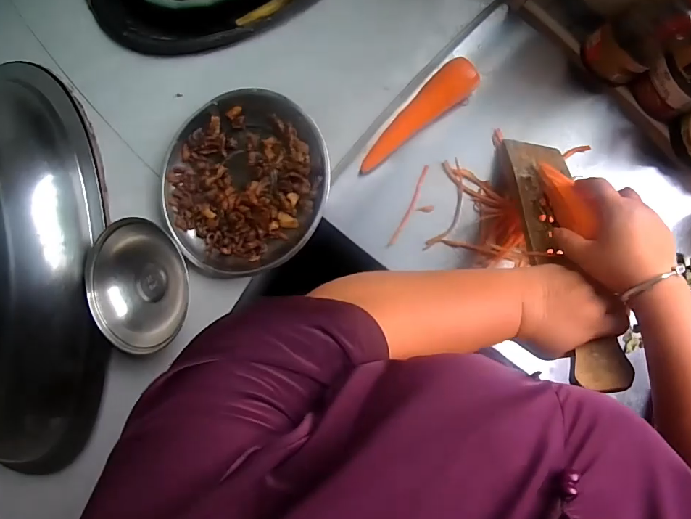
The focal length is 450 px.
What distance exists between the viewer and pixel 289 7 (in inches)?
20.00

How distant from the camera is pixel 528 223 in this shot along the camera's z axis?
434 mm

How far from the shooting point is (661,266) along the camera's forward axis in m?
0.299

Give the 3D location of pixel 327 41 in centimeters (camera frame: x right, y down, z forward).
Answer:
(-3.8, -26.0, 50.3)

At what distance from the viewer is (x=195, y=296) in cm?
50.6

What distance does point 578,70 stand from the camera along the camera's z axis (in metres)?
0.538

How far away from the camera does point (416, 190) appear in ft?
1.796

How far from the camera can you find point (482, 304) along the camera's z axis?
0.324 metres

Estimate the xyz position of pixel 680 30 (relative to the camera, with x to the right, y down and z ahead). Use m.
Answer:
(0.353, -0.273, 0.351)

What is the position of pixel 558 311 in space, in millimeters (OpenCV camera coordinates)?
(175, 44, 339)

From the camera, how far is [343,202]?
0.544 meters

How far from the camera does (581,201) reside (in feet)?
1.242

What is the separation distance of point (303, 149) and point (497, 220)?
0.253 metres

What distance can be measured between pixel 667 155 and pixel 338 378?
0.588 m
